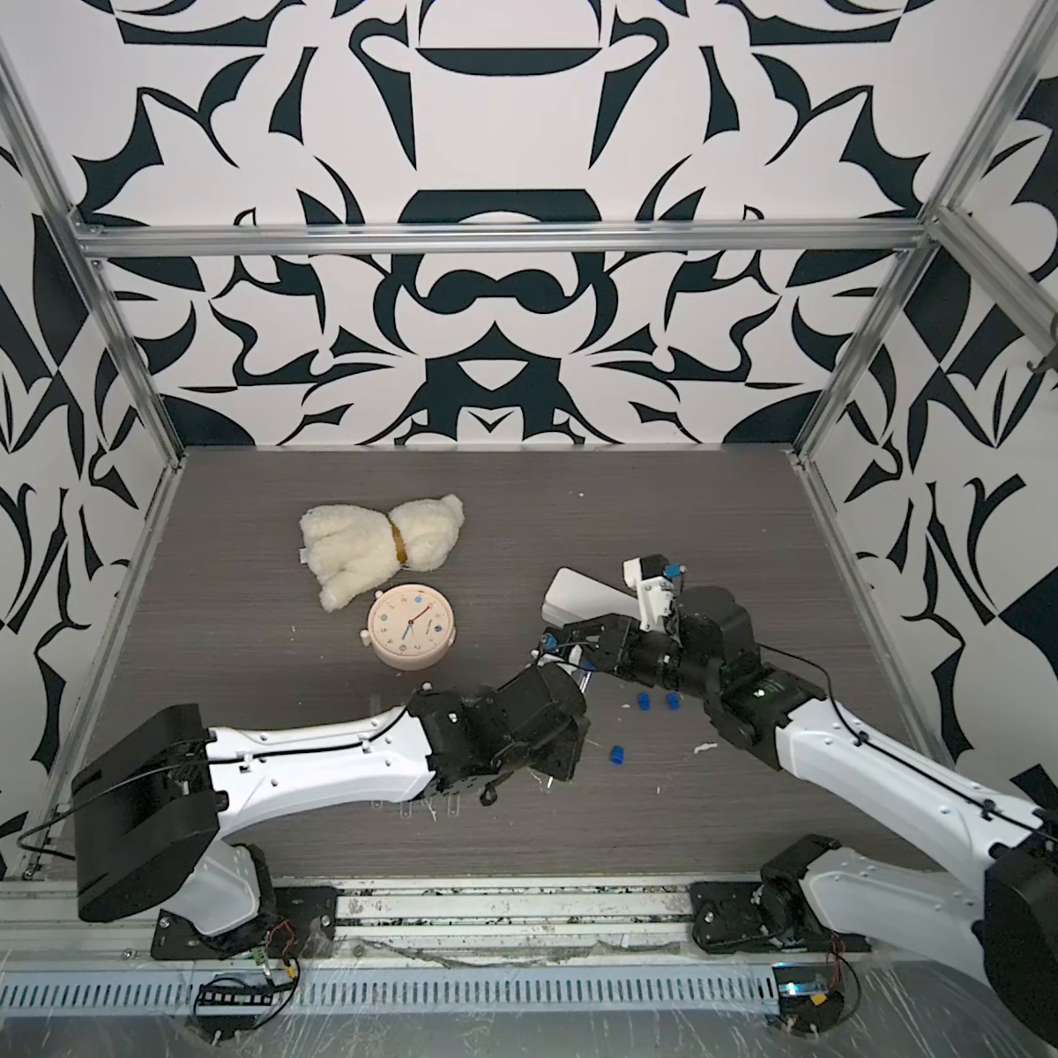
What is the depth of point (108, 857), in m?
0.431
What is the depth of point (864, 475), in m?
1.117
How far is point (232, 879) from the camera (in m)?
0.587
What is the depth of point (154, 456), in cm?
124.2
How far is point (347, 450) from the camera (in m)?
1.242
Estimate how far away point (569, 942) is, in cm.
74.7
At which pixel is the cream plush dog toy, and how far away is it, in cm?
(348, 549), 96.4 cm
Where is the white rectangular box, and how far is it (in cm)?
(570, 597), 98.8 cm
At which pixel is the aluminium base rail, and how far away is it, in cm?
(608, 928), 75.6 cm
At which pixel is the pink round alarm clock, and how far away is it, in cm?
(411, 625), 96.9 cm
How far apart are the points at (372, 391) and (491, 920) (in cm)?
82.0
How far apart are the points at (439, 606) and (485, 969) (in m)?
0.450
